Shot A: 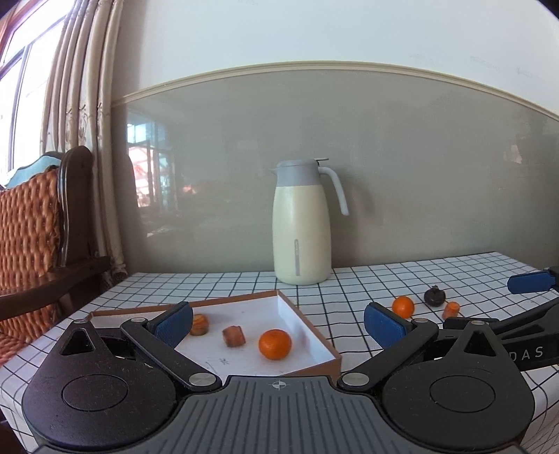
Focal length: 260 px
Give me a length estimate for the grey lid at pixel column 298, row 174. ~9.2 centimetres
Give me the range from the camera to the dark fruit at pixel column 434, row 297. ~40.8 centimetres
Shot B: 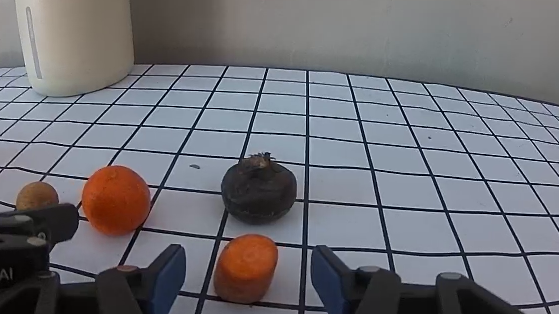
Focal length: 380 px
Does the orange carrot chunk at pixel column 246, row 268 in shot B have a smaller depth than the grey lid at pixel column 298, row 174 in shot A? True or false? true
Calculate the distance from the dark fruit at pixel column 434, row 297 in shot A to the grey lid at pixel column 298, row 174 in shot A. ~36.8 centimetres
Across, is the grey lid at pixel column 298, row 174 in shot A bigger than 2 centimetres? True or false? true
